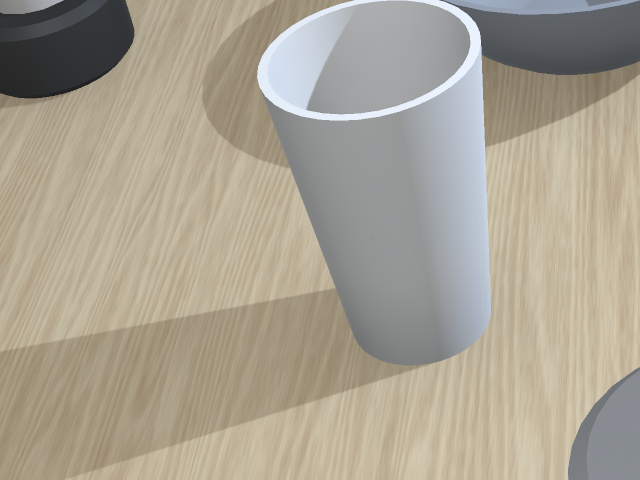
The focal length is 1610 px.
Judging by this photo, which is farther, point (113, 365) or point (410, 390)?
point (113, 365)

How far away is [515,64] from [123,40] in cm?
18.0

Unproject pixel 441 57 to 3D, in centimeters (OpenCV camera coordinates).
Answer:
(3.7, -5.5, 48.9)

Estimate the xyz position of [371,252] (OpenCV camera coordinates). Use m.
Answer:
(0.015, 0.004, 0.477)

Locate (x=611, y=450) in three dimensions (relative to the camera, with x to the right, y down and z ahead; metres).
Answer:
(0.057, 0.041, 0.318)

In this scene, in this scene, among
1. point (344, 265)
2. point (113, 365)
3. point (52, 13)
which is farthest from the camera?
point (52, 13)

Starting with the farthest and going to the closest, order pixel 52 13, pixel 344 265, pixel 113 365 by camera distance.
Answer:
pixel 52 13 → pixel 113 365 → pixel 344 265

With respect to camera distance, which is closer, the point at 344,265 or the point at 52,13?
the point at 344,265

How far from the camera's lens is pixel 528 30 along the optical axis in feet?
1.87

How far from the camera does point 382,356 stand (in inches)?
20.16

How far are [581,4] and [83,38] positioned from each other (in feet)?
0.67

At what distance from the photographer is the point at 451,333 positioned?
50.3 cm

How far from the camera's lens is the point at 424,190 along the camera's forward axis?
1.512ft

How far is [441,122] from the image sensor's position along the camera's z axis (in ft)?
1.47

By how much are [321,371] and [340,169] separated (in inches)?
3.42

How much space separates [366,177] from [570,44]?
0.490ft

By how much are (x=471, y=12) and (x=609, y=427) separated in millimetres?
279

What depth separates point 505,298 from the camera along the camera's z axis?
526mm

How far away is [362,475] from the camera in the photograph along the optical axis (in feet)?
1.56

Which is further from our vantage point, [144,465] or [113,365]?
[113,365]

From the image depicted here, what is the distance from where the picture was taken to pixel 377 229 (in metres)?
0.47

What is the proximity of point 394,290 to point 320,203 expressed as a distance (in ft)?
0.12

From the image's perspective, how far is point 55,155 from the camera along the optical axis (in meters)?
0.65
